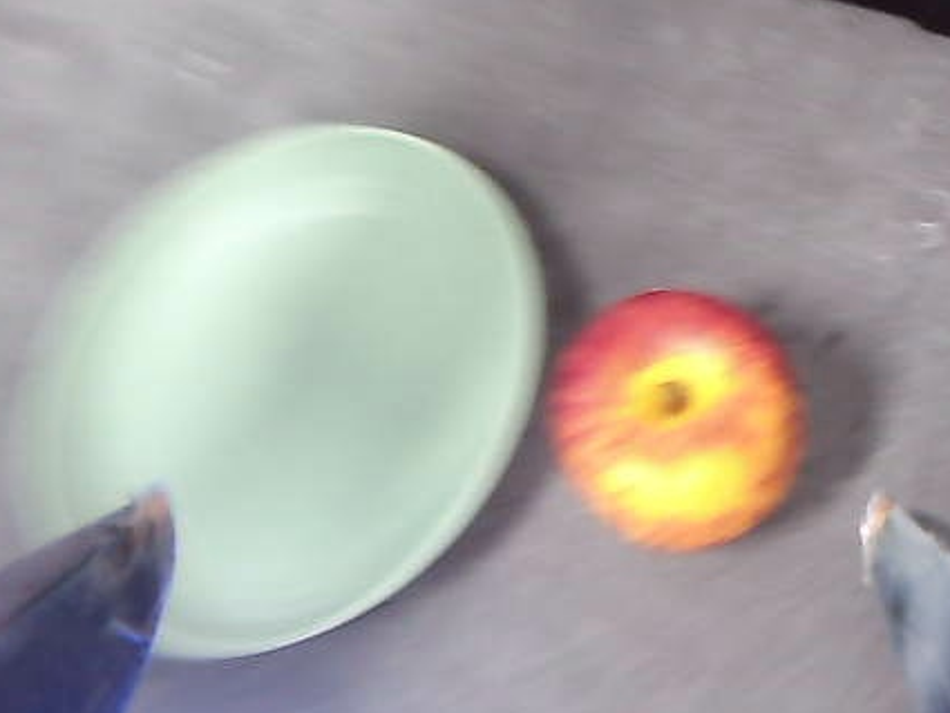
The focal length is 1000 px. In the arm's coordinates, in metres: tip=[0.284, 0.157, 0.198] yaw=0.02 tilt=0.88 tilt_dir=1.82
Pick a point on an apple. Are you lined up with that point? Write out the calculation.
Apple: pixel (676, 403)
Spot straight below the gripper: (689, 704)
Error right in the picture: about 0.008 m
Error up in the picture: about 0.070 m
Picture right, in the arm's axes = (cos(yaw), sin(yaw)) = (cos(0.02), sin(0.02)) = (1.000, 0.020)
Picture up, in the arm's axes = (-sin(yaw), cos(yaw)) = (-0.020, 1.000)
Move = error right * picture right + error up * picture up = 0.008 * (1.000, 0.020) + 0.070 * (-0.020, 1.000) = (0.007, 0.070) m
Target = tip + move = (0.284, 0.157) + (0.007, 0.070) = (0.291, 0.227) m
Length of the move = sqrt(0.007^2 + 0.070^2) = 0.070 m
Lined up (within 0.02 m)? 0.070 >= 0.02, so no
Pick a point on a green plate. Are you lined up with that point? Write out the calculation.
Green plate: pixel (298, 343)
Spot straight below the gripper: (689, 704)
Error right in the picture: about -0.141 m
Error up in the picture: about 0.134 m
Picture right, in the arm's axes = (cos(yaw), sin(yaw)) = (cos(0.02), sin(0.02)) = (1.000, 0.020)
Picture up, in the arm's axes = (-sin(yaw), cos(yaw)) = (-0.020, 1.000)
Move = error right * picture right + error up * picture up = -0.141 * (1.000, 0.020) + 0.134 * (-0.020, 1.000) = (-0.144, 0.131) m
Target = tip + move = (0.284, 0.157) + (-0.144, 0.131) = (0.140, 0.288) m
Length of the move = sqrt((-0.144)^2 + 0.131^2) = 0.195 m
Lined up (within 0.02 m)? 0.195 >= 0.02, so no
